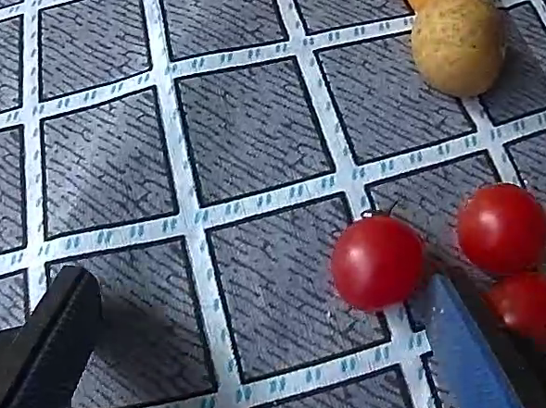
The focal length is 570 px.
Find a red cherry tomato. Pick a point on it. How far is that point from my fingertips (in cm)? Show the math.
Where the fingertips would meet: pixel (258, 274), depth ≈ 13.1 cm
Red cherry tomato: pixel (379, 254), depth ≈ 11.2 cm
Ahead = object depth − fingertip depth = 11.2 − 13.1 = -1.9 cm
Right of the fingertips ≈ 2.5 cm
Down from the fingertips ≈ -0.9 cm
Total distance = √(ahead² + right² + down²) = √((-1.9)² + 2.5² + (-0.9)²) = 3.3 cm
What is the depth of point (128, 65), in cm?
15.8
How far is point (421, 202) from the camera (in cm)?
13.3
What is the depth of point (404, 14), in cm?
16.5
